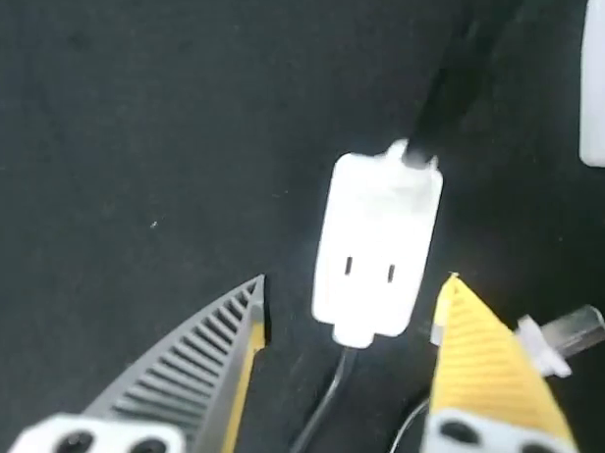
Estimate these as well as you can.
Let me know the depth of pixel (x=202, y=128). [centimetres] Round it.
13
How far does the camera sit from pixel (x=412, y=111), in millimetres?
125
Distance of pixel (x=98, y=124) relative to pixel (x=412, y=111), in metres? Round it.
0.09
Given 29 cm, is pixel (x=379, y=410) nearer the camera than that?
Yes.
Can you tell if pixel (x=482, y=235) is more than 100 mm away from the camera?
Yes.
